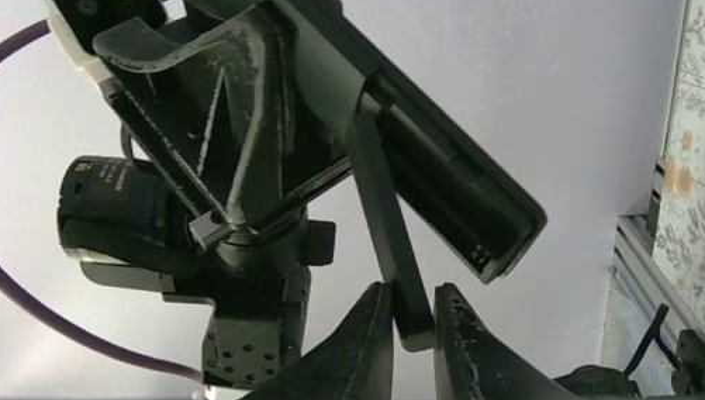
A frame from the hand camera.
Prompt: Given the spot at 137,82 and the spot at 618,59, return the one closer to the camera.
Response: The spot at 137,82.

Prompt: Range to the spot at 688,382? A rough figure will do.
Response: About 50cm.

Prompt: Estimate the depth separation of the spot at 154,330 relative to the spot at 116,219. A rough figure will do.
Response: About 51cm.

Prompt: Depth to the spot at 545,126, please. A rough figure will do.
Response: About 67cm.

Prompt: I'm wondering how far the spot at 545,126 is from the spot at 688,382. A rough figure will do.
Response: About 31cm.

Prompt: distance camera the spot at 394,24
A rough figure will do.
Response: About 64cm.

